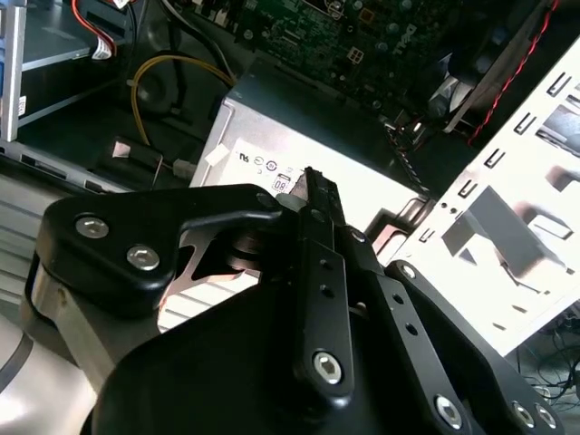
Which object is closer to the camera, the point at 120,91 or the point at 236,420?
the point at 236,420

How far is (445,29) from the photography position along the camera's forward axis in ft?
0.982

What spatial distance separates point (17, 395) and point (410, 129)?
46.9cm

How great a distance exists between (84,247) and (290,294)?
0.150 feet

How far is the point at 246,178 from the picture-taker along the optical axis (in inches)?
8.83

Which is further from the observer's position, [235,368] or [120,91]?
[120,91]

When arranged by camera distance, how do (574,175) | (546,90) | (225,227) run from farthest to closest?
(574,175) > (546,90) > (225,227)

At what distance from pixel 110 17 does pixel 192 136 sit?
12.2cm

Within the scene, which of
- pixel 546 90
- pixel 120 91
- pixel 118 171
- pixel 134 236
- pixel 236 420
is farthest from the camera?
pixel 120 91

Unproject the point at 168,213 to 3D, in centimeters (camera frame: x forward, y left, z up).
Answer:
(9.1, 3.1, 0.0)

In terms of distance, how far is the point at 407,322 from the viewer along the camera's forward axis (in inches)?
3.35

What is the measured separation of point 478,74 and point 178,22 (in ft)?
0.793

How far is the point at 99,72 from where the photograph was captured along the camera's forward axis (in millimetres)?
288

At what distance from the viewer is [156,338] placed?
67 millimetres

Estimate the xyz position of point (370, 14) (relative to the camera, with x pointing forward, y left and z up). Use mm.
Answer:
(294, -67, 165)

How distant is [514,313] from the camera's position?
49.3 centimetres

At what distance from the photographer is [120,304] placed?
7.0 centimetres

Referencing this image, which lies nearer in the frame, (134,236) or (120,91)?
(134,236)

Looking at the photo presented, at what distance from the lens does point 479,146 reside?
199mm

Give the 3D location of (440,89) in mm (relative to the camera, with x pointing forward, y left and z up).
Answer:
(247, -105, 87)

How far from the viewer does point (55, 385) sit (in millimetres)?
386

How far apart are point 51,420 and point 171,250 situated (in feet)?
1.402

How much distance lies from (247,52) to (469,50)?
18.7 centimetres
